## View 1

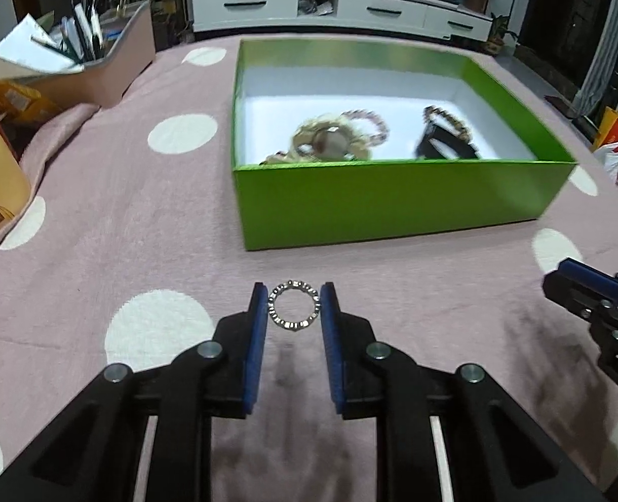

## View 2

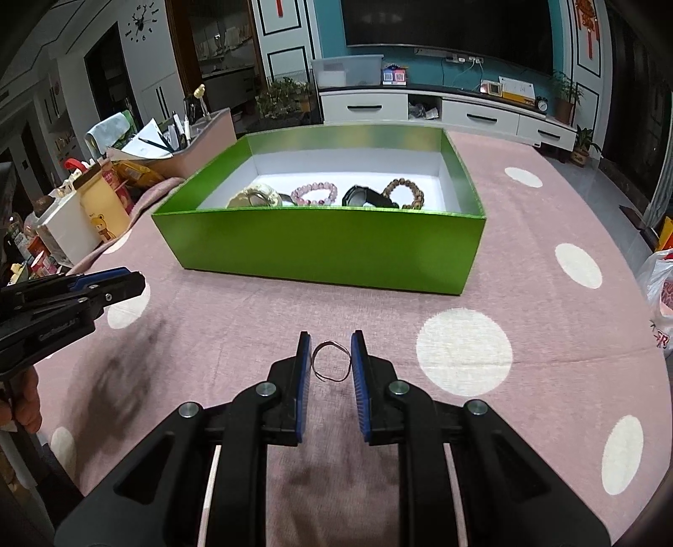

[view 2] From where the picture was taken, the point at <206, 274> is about 24 centimetres away.
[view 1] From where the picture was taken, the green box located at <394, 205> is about 19 centimetres away.
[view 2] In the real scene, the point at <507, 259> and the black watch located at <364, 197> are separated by 16 centimetres, point to point.
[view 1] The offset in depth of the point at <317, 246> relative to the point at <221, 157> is -4 centimetres.
